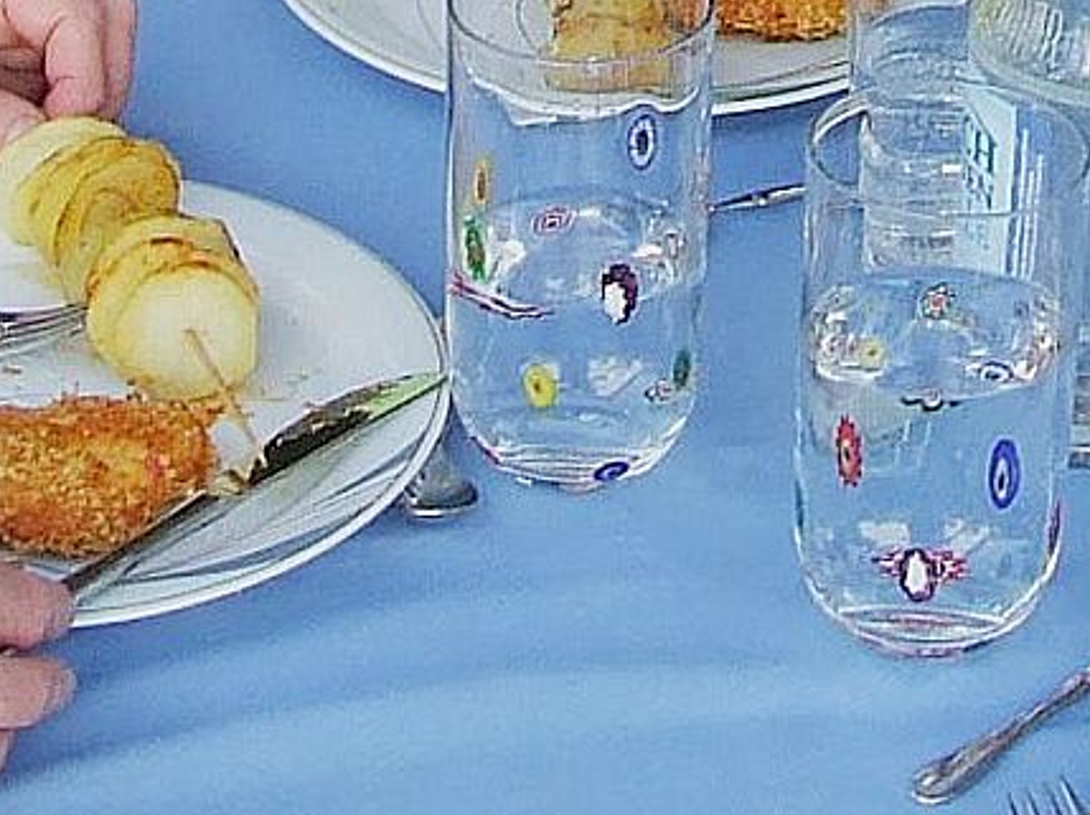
would the clear glass tumbler at (x=936, y=366) be more than 0.04 meters across
Answer in JSON.
Answer: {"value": true}
What is the distance between the silver knife at (x=268, y=470) and the clear glass tumbler at (x=936, y=366), measured point to point in meters? Answer in JSON.
Answer: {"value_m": 0.18}
I'm curious how long the clear glass tumbler at (x=936, y=366) is. Use meters. Answer in JSON.
Answer: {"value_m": 0.14}
Can you tell how far the clear glass tumbler at (x=936, y=366) is from the camera in meters? Answer in JSON.
Answer: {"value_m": 1.21}
